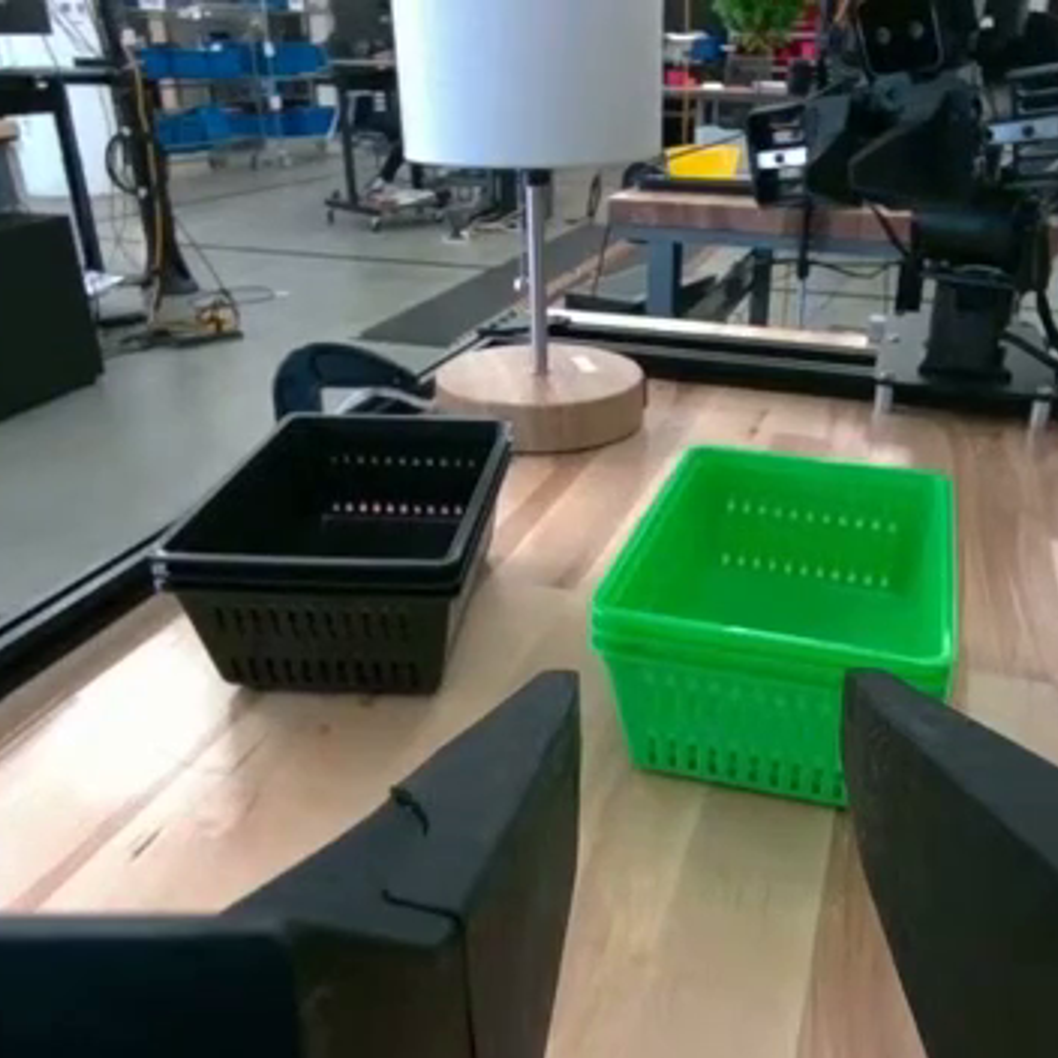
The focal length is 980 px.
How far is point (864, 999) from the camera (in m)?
0.265
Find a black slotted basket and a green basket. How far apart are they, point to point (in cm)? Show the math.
Black slotted basket: pixel (317, 566), depth ≈ 35.5 cm
Green basket: pixel (779, 584), depth ≈ 44.4 cm
Difference across the image ≈ 18.2 cm
Depth difference = 44.4 - 35.5 = 8.9 cm
Total distance = sqrt(difference across the image^2 + depth difference^2) = sqrt(18.2^2 + 8.9^2) = 20.3 cm
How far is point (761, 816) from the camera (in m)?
0.328
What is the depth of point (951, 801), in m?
0.079
